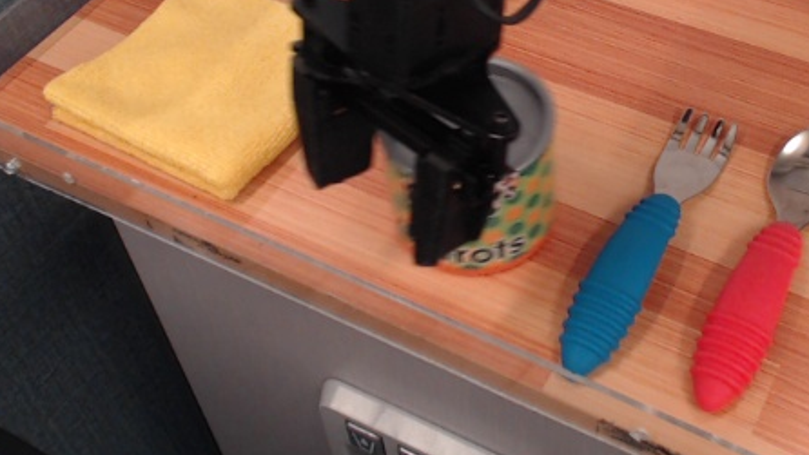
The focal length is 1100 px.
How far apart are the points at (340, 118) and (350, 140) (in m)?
0.013
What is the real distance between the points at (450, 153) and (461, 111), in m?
0.015
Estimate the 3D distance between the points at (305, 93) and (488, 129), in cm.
8.2
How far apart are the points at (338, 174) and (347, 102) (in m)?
0.038
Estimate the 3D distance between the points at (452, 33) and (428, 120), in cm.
3.1
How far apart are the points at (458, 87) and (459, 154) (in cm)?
2.1
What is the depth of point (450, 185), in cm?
33.8
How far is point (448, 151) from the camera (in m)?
0.339
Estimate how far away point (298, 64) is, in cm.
37.4
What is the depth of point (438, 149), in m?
0.340
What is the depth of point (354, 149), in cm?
40.3
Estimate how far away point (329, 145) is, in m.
0.391
